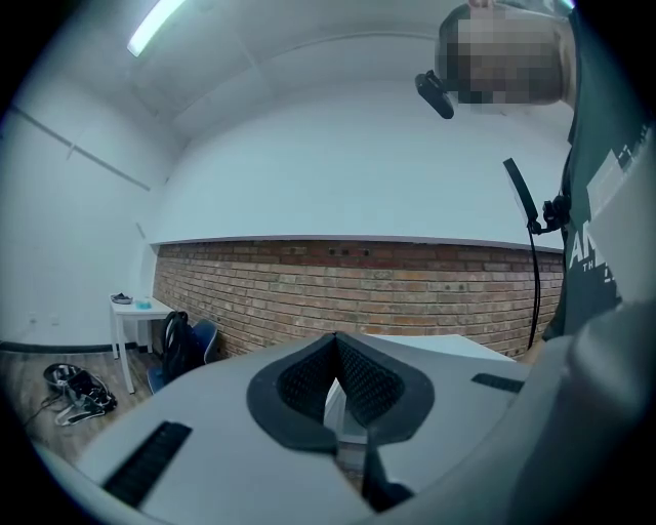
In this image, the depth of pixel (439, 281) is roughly 733 mm.
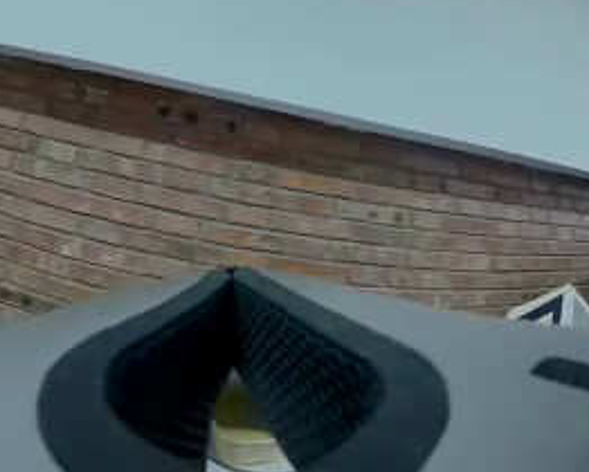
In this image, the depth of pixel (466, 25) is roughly 951 mm.
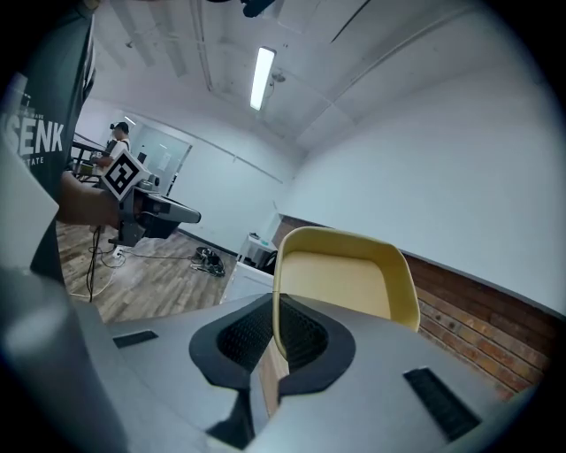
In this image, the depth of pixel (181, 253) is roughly 2009 mm.
